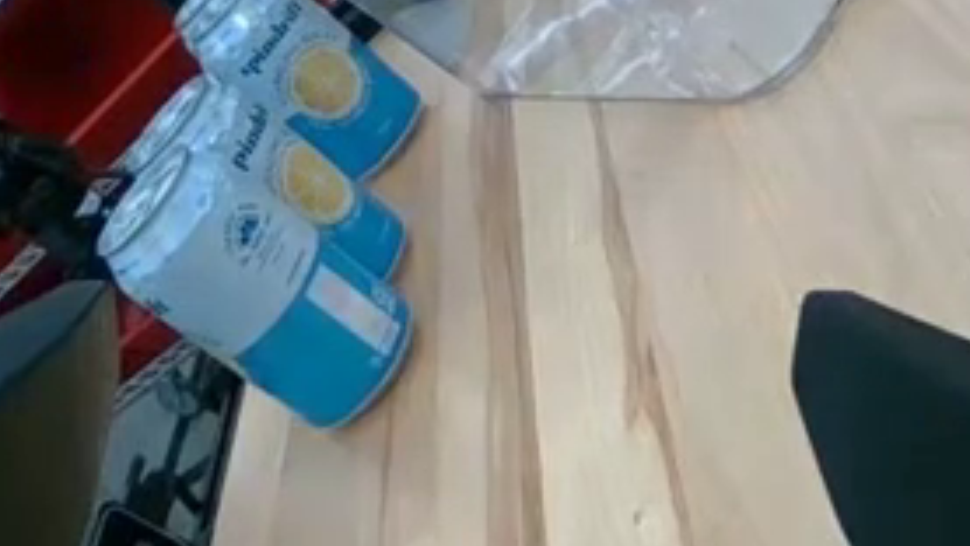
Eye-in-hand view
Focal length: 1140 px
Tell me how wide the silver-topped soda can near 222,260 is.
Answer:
The silver-topped soda can near 222,260: about 2.5 inches.
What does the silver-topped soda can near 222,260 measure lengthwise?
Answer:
It comes to about 5.0 inches.
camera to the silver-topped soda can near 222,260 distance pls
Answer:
Approximately 16.8 inches.
